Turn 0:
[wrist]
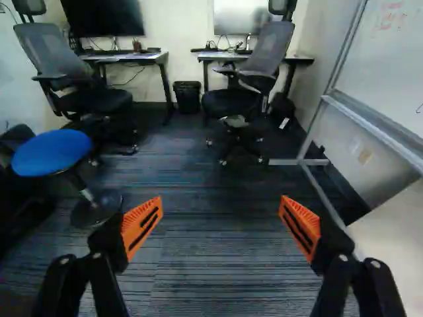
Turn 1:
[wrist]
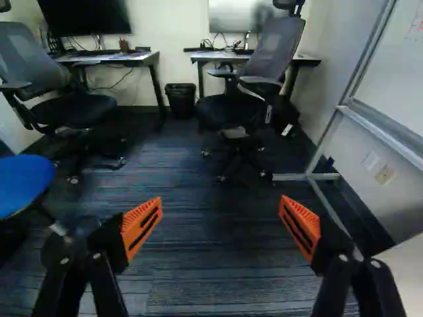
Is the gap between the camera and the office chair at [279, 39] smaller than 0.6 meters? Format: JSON {"result": false}
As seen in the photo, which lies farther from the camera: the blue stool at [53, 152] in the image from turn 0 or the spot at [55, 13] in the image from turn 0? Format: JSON {"result": "spot at [55, 13] in the image from turn 0"}
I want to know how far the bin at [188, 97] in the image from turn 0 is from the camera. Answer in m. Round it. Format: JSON {"result_m": 2.2}
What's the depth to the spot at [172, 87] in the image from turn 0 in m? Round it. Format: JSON {"result_m": 2.3}
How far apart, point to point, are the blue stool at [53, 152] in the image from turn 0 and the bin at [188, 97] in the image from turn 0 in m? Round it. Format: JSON {"result_m": 1.8}
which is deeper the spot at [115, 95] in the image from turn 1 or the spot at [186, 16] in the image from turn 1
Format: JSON {"result": "spot at [115, 95] in the image from turn 1"}
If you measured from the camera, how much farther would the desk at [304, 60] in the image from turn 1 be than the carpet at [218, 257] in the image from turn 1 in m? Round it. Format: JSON {"result_m": 0.6}
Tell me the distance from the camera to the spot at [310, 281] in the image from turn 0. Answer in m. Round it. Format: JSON {"result_m": 0.8}
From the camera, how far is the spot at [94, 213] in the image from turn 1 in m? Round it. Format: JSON {"result_m": 1.1}
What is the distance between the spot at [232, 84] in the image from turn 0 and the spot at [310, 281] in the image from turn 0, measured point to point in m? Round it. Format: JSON {"result_m": 1.6}
